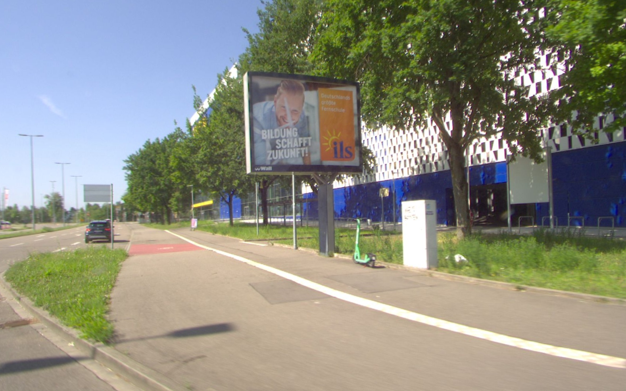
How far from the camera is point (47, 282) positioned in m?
8.41

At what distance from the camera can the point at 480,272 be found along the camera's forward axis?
779cm

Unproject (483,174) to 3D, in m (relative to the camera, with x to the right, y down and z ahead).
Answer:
(12.87, -1.50, 30.28)

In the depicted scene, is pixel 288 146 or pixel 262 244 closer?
pixel 288 146

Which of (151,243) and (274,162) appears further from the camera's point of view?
(151,243)

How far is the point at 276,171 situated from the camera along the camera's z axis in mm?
11317

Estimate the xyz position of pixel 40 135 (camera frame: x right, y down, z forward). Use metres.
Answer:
(-35.02, -7.48, 48.82)

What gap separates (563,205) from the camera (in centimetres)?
2515

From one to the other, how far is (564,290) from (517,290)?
66 cm

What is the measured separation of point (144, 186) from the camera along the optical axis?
71.3m

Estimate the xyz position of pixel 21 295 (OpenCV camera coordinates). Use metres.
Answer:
(-5.65, 1.85, 7.20)

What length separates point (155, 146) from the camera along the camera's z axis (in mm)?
64003

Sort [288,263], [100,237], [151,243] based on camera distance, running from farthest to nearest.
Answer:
[100,237], [151,243], [288,263]

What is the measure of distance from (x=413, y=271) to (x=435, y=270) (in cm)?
49

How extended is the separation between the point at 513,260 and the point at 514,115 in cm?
538

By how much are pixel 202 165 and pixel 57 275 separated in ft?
86.9

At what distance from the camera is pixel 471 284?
728cm

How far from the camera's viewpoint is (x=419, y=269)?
8.53 metres

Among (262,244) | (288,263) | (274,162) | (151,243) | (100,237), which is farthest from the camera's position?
(100,237)

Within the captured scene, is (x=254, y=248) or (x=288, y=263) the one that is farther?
(x=254, y=248)

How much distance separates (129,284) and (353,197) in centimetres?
3831

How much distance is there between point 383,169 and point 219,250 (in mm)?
27455

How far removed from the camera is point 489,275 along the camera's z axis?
24.8ft
